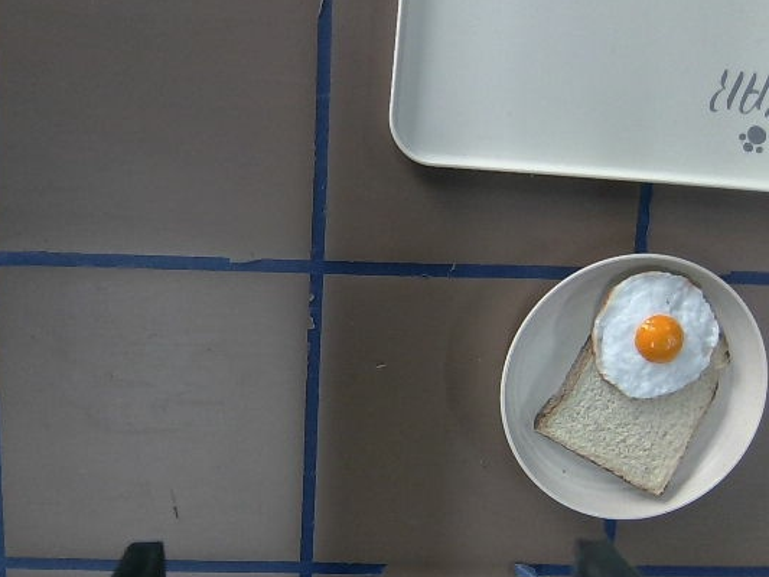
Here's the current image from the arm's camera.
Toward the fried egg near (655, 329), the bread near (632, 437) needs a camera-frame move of 4 mm right, 81 mm up and 25 mm back.
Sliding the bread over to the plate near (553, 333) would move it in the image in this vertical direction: up.
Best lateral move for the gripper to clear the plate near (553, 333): left.
